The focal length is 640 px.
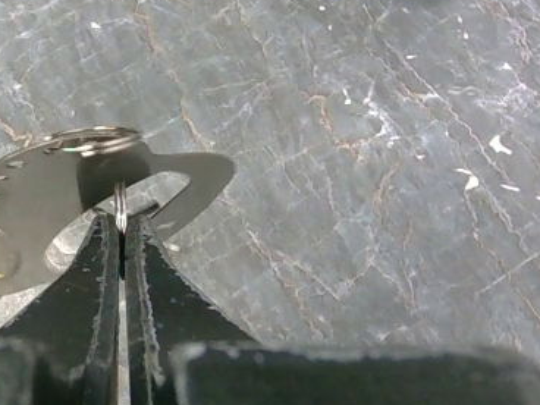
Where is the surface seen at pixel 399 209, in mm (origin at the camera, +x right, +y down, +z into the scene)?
(61, 3, 333)

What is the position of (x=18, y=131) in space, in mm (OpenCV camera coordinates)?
(-140, -39, 335)

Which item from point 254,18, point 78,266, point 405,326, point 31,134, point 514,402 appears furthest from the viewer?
point 254,18

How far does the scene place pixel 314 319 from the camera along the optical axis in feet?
1.028

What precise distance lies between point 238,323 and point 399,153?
0.391ft

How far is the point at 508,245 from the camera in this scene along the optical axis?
1.081ft

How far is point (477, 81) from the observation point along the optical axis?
0.357 m

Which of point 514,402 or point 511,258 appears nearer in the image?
point 514,402

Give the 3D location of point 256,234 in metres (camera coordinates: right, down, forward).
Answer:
(-0.008, 0.015, 0.325)

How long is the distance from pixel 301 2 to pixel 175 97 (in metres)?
0.093

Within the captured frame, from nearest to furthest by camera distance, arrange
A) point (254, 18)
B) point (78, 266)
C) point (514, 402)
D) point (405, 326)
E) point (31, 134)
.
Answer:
point (514, 402) < point (78, 266) < point (405, 326) < point (31, 134) < point (254, 18)

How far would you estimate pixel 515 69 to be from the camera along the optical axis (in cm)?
36.0

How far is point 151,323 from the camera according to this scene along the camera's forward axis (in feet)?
0.277

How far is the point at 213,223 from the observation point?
32.5cm

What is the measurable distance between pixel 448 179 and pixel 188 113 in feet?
0.442

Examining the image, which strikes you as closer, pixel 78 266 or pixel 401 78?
pixel 78 266

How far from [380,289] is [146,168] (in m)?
0.188

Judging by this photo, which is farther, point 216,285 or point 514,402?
point 216,285

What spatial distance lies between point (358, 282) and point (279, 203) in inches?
2.09

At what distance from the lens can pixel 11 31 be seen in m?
0.355

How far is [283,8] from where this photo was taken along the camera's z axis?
0.368 metres

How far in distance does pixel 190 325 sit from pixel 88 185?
0.081m

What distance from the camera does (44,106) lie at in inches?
13.43
